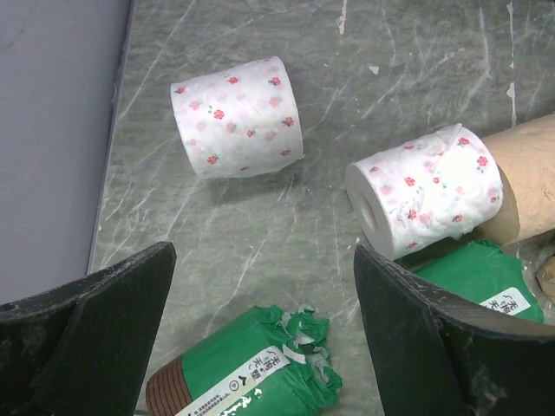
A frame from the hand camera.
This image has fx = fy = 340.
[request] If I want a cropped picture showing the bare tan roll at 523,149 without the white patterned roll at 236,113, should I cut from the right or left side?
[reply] left
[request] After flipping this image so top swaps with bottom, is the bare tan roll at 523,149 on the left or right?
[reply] right
